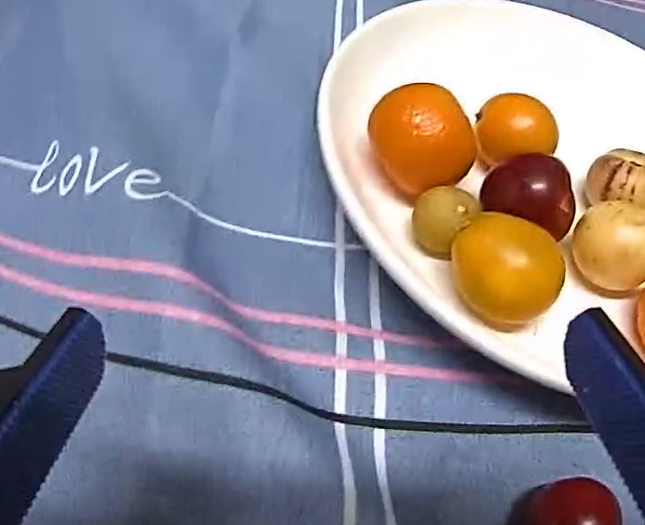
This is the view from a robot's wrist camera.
Question: From where this photo was taken, how far away is the spot at pixel [184, 302]?
Answer: Approximately 193mm.

Question: distance camera the spot at pixel [491, 238]
Answer: I'd estimate 184mm.

Question: how far the spot at pixel [491, 238] from the spot at pixel [184, 302]
Answer: Looks like 105mm.

Question: quick check: the spot at pixel [337, 494] or the spot at pixel [226, 191] closer to cam?
Answer: The spot at pixel [337, 494], it seems.

Question: Is it the case that the spot at pixel [171, 407] is closer to the camera than the spot at pixel [598, 180]? Reply YES or NO.
Answer: YES

